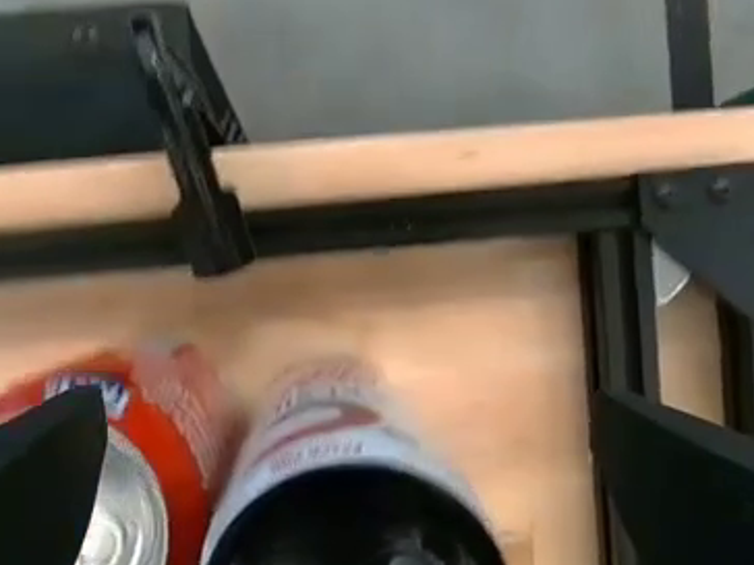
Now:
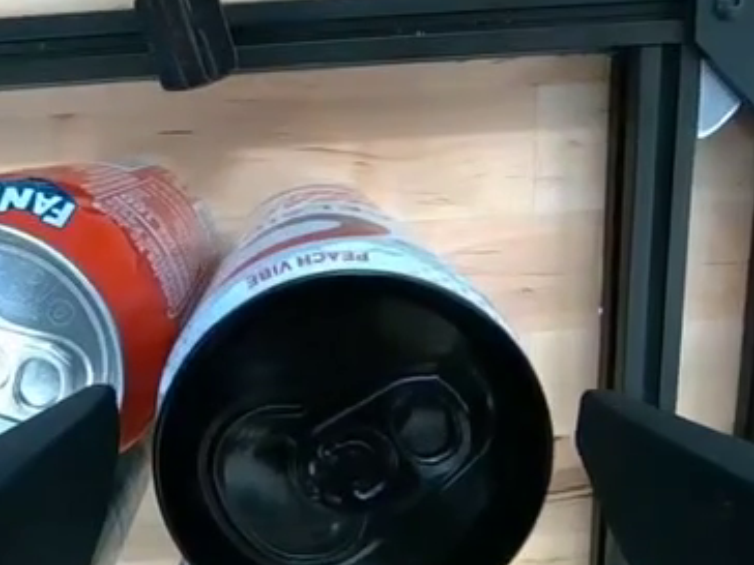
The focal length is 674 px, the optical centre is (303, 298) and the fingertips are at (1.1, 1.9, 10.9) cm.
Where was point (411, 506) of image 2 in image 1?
out of view
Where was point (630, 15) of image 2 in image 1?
[586, 206]
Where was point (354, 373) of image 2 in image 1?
[354, 543]
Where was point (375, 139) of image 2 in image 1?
[376, 311]
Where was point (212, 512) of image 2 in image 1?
out of view
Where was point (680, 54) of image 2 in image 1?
[632, 236]
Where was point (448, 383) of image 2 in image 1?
[430, 552]
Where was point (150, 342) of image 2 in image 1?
[190, 516]
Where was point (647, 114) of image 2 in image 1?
[610, 285]
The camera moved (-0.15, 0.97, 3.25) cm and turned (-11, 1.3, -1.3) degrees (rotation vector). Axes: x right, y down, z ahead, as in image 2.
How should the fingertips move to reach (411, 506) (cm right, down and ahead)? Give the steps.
Same point in image 1: out of view, so can't triangulate
Estimated depth ≈ 9.4 cm
Right of the camera = (x - centre x) × depth / focal length = (411 - 303) × 9.4 / 674 = 1.5 cm
Down from the camera = (y - centre y) × depth / focal length = (506 - 298) × 9.4 / 674 = 2.9 cm
Offset = (right, down, depth) - fingertips = (1.5, 2.9, 9.4) - (1.1, 1.9, 10.9) = (0.4, 1.0, -1.5) cm
Would the fingertips close on that exact spot? yes
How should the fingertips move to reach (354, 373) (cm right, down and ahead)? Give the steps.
Same point in image 1: (354, 543)
Lens distortion: small
Corrected for the turn = (354, 543) rotated by (11, -1.3, 1.3) degrees = (333, 405)
Shift in y = 405 - 373 = 32 px
Pixels from centre = 405 - 298 = 107 px
Depth = (focal length × move down - pixels from centre × move ahead) / shift = (674 × 0.97 - 107 × 3.25) / 32 = (653.78 - 347.75) / 32 = 306.03 / 32 = 9.6 cm
Right of the camera = (x - centre x) × depth / focal length = (354 - 303) × 9.6 / 674 = 0.7 cm
Down from the camera = (y - centre y) × depth / focal length = (373 - 298) × 9.6 / 674 = 1.1 cm
Offset = (right, down, depth) - fingertips = (0.7, 1.1, 9.6) - (1.1, 1.9, 10.9) = (-0.4, -0.8, -1.3) cm
Would the fingertips close on that exact spot? maybe
